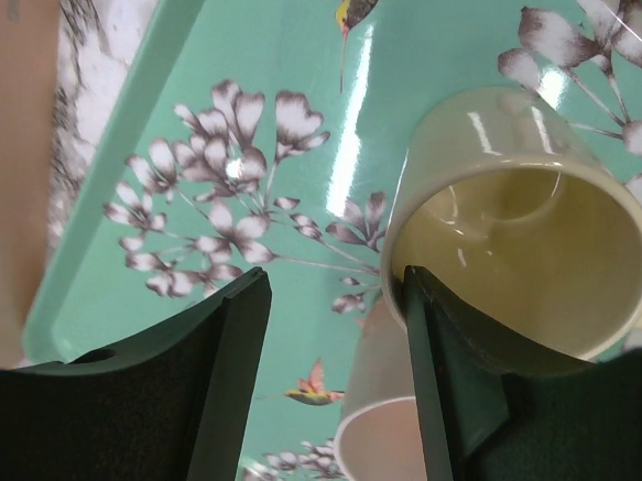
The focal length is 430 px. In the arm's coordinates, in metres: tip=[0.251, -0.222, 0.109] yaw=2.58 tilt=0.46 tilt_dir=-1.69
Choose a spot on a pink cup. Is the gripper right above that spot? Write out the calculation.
Pink cup: pixel (384, 432)
Going straight down, the gripper lands at: (376, 184)
Error right in the picture ~ 0.017 m
Error up in the picture ~ -0.109 m
Picture right, in the arm's axes = (cos(yaw), sin(yaw)) = (cos(2.58), sin(2.58)) = (-0.846, 0.533)
Picture up, in the arm's axes = (-sin(yaw), cos(yaw)) = (-0.533, -0.846)
Move = error right * picture right + error up * picture up = 0.017 * (-0.846, 0.533) + (-0.109) * (-0.533, -0.846) = (0.044, 0.101) m
Target = tip + move = (0.251, -0.222) + (0.044, 0.101) = (0.295, -0.121) m
Length of the move = sqrt(0.044**2 + 0.101**2) = 0.110 m
Lined up (within 0.02 m)? 0.110 >= 0.02, so no
